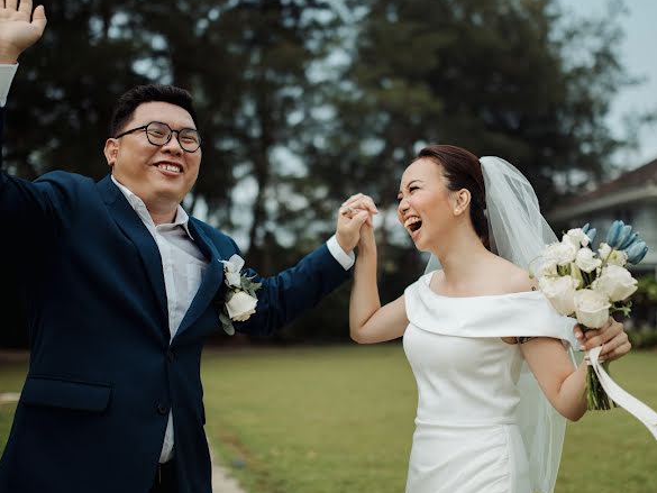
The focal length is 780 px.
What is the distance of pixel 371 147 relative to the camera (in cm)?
3044

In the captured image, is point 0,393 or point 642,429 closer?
point 642,429

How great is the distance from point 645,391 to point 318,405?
5.65 m

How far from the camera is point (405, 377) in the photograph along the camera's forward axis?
17.2 metres

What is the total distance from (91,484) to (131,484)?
13cm

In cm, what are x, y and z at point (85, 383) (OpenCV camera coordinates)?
(-79, 44, 256)

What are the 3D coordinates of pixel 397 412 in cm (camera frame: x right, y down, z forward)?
(101, 245, 1165)

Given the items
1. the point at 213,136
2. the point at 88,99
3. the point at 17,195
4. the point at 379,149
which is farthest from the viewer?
the point at 379,149

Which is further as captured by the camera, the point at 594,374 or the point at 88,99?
the point at 88,99

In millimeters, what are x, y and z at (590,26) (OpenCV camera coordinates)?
(12315, -10365, 36609)

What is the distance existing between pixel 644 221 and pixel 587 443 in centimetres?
2885

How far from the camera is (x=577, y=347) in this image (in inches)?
113

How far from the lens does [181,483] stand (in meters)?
2.69

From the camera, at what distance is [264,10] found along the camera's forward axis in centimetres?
2909

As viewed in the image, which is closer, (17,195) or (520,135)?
(17,195)

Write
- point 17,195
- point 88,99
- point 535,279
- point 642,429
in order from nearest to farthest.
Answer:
1. point 17,195
2. point 535,279
3. point 642,429
4. point 88,99

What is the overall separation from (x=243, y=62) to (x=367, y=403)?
15.0 metres

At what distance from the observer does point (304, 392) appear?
14422 millimetres

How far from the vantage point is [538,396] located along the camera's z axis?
11.2 feet

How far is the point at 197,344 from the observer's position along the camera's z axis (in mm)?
2912

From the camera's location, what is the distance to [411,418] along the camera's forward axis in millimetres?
11132

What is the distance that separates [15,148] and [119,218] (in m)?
19.7

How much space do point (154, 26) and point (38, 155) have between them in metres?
4.95
